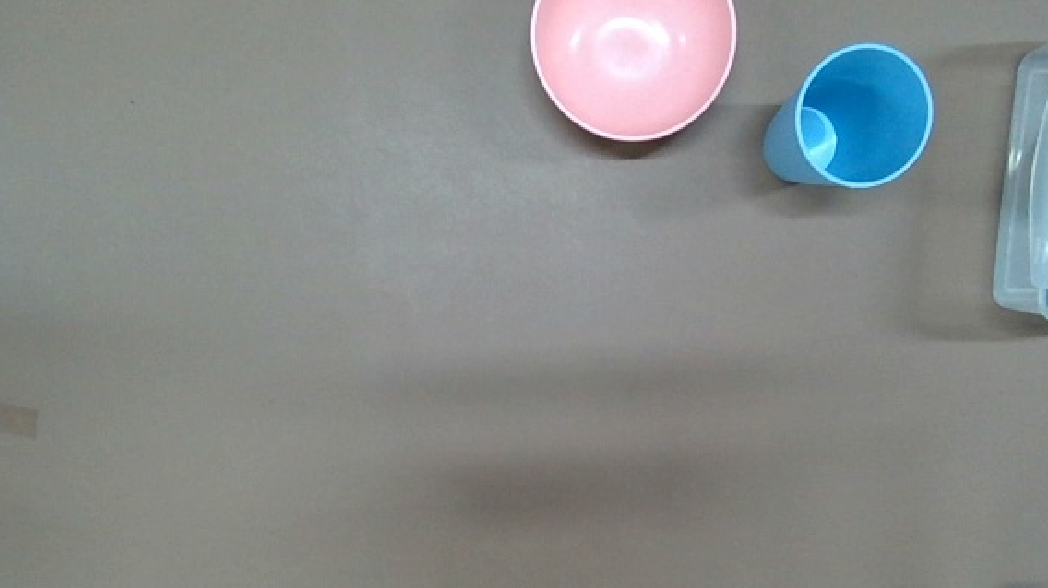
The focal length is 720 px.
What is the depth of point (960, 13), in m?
0.516
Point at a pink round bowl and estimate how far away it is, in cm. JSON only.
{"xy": [633, 35], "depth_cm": 50.1}
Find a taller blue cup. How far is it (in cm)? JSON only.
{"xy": [855, 128], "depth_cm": 49.7}
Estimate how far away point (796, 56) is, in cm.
51.9
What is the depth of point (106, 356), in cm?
54.6
